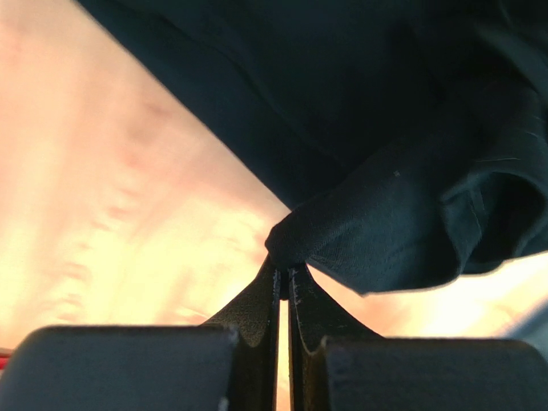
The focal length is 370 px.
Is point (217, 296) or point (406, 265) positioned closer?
point (406, 265)

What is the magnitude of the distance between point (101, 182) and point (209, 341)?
211 mm

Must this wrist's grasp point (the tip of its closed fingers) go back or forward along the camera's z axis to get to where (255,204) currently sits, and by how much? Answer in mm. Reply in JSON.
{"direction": "forward", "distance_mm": 90}

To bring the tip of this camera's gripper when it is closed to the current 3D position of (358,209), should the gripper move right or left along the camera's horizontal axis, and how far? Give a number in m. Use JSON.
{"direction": "right", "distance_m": 0.028}

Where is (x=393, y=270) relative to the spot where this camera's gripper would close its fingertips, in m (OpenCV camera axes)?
(0.046, 0.007, 0.006)

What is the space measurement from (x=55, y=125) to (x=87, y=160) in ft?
0.077

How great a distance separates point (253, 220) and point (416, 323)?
0.194 meters

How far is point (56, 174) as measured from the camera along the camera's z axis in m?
0.213

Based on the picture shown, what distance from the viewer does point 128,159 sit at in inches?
8.36

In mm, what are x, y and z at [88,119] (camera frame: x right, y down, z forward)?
(-97, -45, 197)

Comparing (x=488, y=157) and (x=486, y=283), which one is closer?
(x=488, y=157)

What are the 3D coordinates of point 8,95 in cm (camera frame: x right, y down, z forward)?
(-13.1, -5.5, 18.7)

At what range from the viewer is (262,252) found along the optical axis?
262 mm

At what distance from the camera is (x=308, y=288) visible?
0.100m

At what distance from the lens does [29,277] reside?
0.828ft

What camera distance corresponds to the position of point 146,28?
174 millimetres

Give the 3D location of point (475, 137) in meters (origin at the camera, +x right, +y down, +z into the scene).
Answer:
(0.081, -0.027, 0.146)

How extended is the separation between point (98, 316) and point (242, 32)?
0.227 meters

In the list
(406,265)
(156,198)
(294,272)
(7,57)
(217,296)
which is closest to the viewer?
(294,272)

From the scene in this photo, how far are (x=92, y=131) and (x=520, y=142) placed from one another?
20.0 centimetres

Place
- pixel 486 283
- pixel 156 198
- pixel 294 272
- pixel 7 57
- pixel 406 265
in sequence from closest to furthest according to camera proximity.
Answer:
pixel 294 272
pixel 406 265
pixel 7 57
pixel 156 198
pixel 486 283

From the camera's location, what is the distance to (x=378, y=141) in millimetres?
211

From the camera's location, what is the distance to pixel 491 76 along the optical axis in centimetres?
15.7

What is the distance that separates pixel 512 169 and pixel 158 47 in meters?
0.161

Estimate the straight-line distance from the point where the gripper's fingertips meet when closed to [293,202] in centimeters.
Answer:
8.2

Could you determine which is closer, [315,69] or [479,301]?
[315,69]

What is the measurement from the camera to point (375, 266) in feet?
0.496
